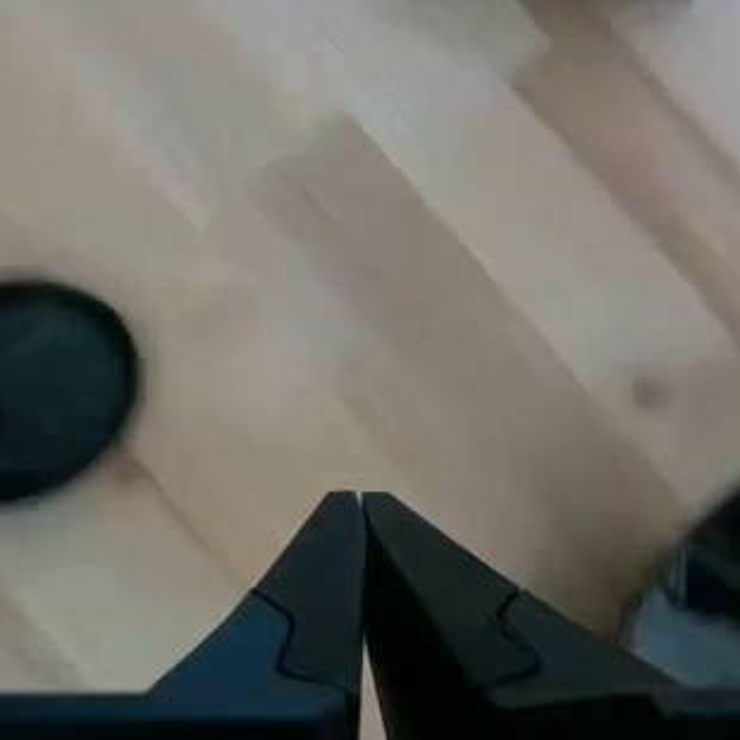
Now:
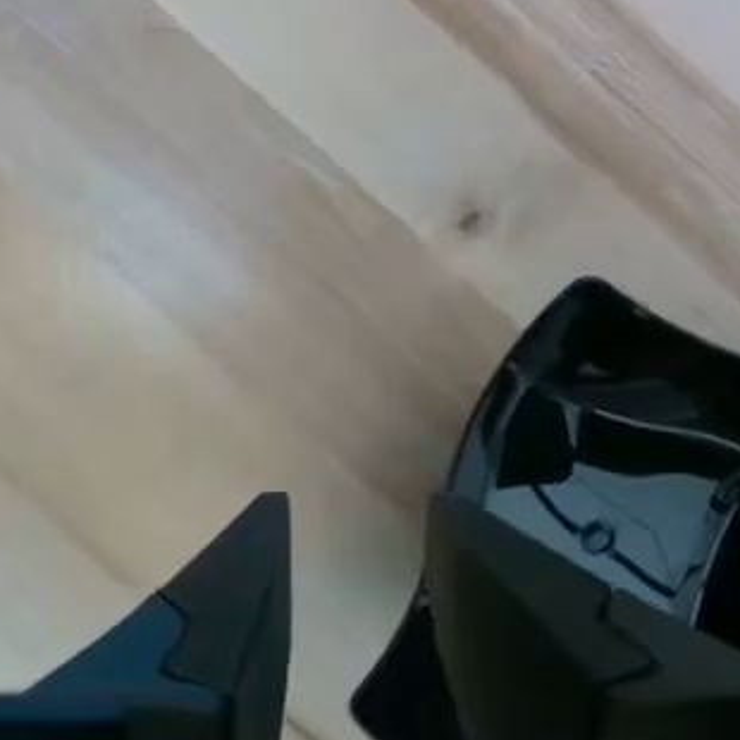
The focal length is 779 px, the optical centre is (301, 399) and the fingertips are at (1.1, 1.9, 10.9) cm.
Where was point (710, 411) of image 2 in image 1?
out of view
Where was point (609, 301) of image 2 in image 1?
out of view
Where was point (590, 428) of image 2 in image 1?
out of view
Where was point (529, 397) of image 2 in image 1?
[694, 566]
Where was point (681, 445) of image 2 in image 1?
out of view
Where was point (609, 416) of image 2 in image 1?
out of view
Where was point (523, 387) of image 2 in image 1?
[696, 553]
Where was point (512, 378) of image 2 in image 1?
[687, 551]
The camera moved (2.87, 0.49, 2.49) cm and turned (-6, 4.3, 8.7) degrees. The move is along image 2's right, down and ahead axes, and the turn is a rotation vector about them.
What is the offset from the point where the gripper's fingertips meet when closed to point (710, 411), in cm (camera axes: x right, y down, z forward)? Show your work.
Match in image 1: out of view, so can't triangulate
Depth ~ 12.6 cm
Right of the camera = (x - centre x) * depth / focal length = (710 - 301) * 12.6 / 779 = 6.6 cm
Down from the camera = (y - centre y) * depth / focal length = (411 - 399) * 12.6 / 779 = 0.2 cm
Offset = (right, down, depth) - fingertips = (6.6, 0.2, 12.6) - (1.1, 1.9, 10.9) = (5.5, -1.7, 1.7) cm
Between the fingers? no
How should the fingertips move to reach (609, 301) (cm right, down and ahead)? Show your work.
Match in image 1: out of view, so can't triangulate
Depth ~ 12.2 cm
Right of the camera = (x - centre x) * depth / focal length = (609 - 301) * 12.2 / 779 = 4.8 cm
Down from the camera = (y - centre y) * depth / focal length = (301 - 399) * 12.2 / 779 = -1.5 cm
Offset = (right, down, depth) - fingertips = (4.8, -1.5, 12.2) - (1.1, 1.9, 10.9) = (3.7, -3.4, 1.3) cm
Between the fingers? no
